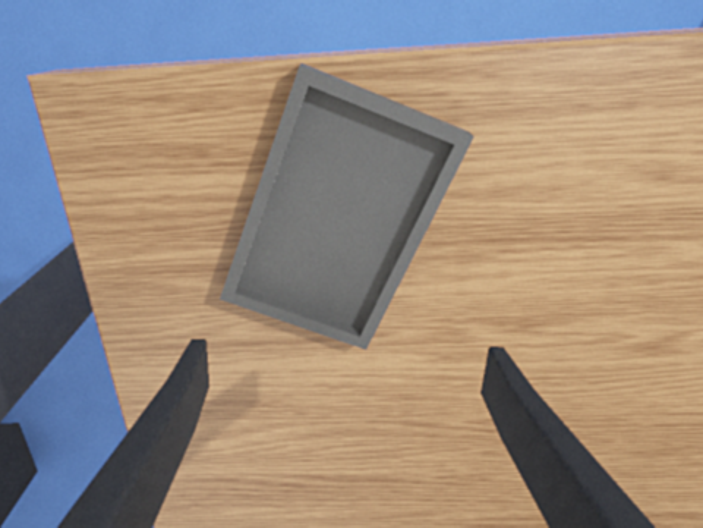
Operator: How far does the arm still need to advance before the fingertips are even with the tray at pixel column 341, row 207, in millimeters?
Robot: 87 mm.
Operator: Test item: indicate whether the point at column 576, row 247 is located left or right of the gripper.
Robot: Right.
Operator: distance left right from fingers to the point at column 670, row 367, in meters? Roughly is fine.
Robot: 0.17 m right.
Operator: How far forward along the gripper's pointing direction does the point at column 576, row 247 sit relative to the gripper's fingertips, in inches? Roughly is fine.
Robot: 3 in.
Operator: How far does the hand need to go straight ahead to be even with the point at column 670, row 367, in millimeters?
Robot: 87 mm.
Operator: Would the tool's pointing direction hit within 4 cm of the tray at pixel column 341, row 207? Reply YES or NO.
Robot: YES.
